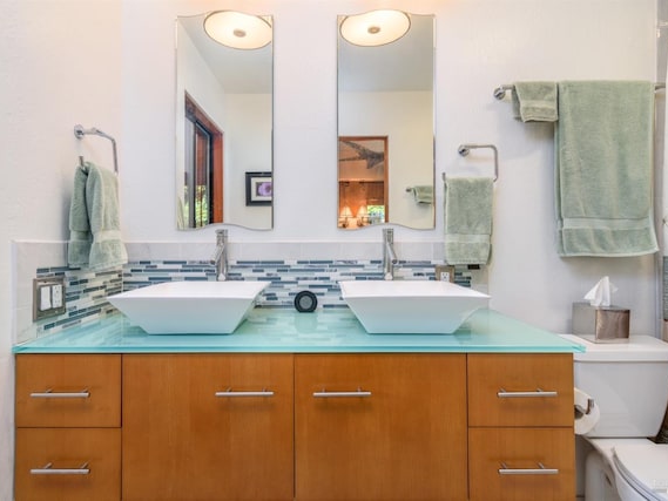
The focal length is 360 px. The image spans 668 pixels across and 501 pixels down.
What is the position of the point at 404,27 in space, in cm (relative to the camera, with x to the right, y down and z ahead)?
(31, -100, 164)

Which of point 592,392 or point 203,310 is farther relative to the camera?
point 592,392

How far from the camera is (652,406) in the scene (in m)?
1.40

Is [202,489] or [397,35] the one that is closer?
[202,489]

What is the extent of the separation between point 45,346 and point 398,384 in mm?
1013

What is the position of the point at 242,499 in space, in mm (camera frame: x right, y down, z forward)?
(-256, 693, 999)

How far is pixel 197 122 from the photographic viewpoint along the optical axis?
1.64m

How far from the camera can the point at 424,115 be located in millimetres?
1648

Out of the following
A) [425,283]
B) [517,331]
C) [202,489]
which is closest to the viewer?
[202,489]

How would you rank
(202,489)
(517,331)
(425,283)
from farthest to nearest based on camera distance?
(425,283) > (517,331) > (202,489)

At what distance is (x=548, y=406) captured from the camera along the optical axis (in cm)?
105

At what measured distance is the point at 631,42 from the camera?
1663 millimetres

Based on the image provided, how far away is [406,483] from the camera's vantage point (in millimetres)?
1018

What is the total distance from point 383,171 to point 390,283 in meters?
0.50

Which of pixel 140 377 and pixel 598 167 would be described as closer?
pixel 140 377

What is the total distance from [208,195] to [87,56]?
0.68 metres

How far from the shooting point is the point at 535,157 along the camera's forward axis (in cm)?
166

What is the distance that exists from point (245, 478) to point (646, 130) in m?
1.99

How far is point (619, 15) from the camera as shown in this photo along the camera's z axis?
166cm

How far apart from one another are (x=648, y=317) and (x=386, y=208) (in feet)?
4.08

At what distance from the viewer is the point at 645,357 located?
4.57 ft

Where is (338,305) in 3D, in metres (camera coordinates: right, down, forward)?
(0.02, 0.25, 1.64)

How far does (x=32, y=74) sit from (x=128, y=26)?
71 cm
